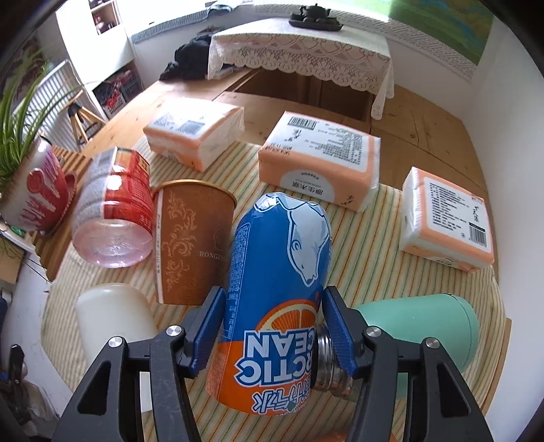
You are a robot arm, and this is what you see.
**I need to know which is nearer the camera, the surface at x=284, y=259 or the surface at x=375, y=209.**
the surface at x=284, y=259

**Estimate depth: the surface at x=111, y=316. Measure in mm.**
102 millimeters

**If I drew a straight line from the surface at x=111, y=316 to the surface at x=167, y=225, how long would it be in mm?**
77 millimeters

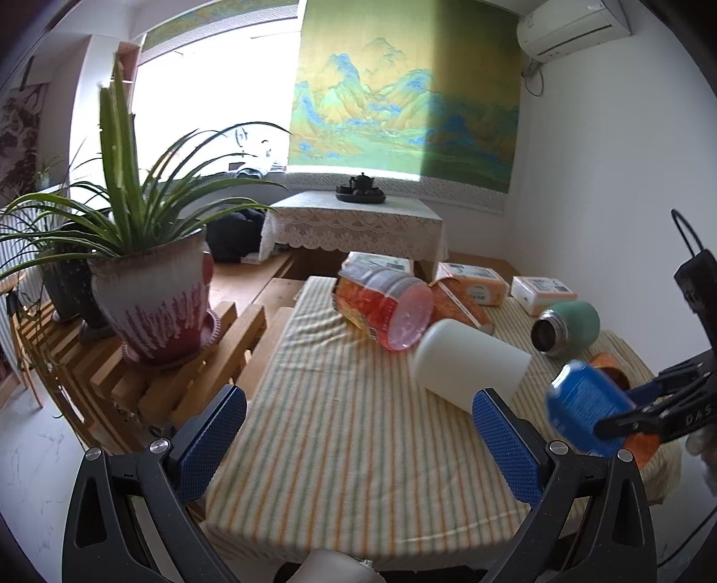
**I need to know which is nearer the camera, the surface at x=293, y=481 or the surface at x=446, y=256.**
the surface at x=293, y=481

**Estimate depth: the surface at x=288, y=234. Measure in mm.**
1077 millimeters

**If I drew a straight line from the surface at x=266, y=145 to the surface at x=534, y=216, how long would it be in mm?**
2170 millimeters

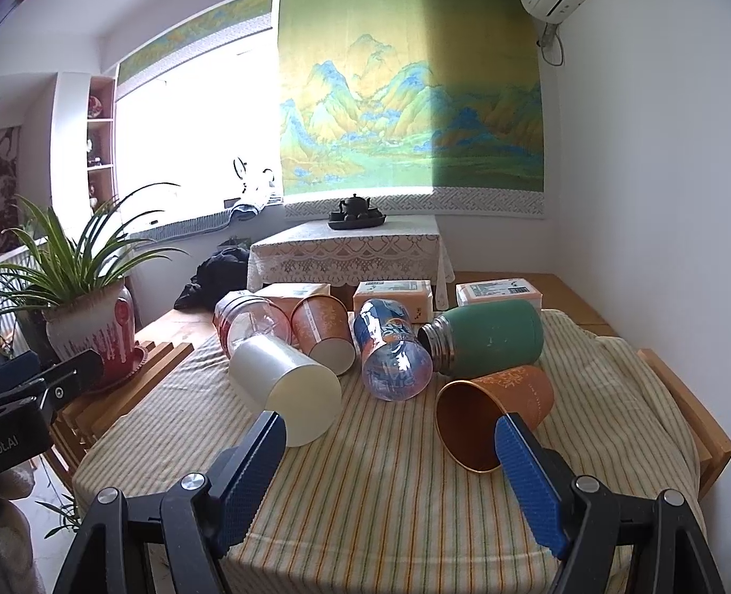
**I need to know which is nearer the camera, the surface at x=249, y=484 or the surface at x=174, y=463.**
the surface at x=249, y=484

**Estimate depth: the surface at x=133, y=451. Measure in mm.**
235 millimeters

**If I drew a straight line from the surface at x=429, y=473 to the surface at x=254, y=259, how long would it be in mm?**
1132 millimeters

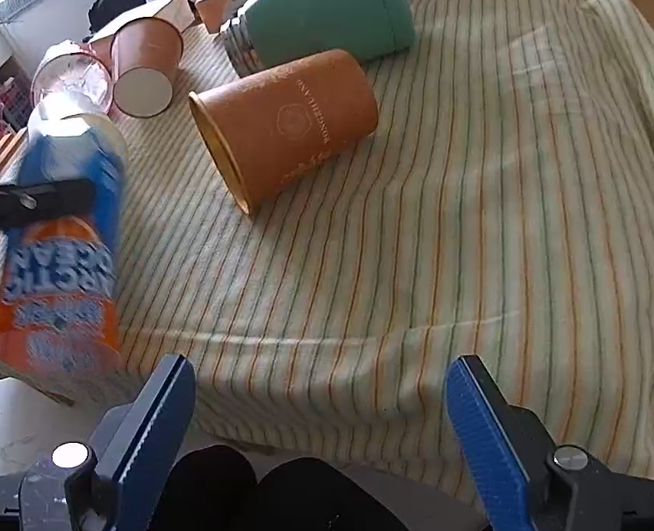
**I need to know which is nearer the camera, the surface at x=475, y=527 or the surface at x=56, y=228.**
the surface at x=56, y=228

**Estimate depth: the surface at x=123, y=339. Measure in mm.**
232 millimeters

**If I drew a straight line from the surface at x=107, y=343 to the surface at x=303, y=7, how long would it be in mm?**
228 millimeters

